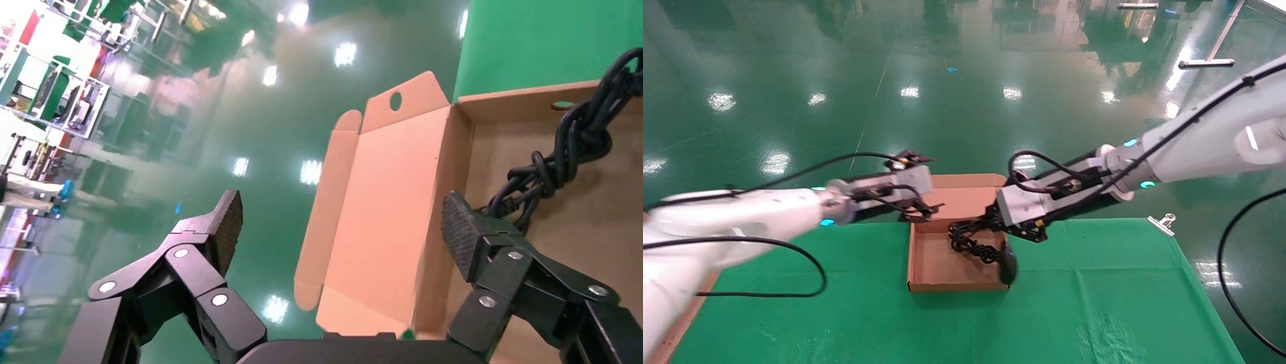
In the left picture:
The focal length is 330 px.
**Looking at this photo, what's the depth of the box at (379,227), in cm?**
about 38.5 cm

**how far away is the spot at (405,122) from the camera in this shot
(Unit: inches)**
about 15.4 in

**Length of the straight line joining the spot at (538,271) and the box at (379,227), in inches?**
about 10.9 in

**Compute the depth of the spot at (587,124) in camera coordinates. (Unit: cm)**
about 26.0 cm

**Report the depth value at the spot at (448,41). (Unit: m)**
about 0.417 m

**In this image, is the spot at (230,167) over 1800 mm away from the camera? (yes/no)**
no

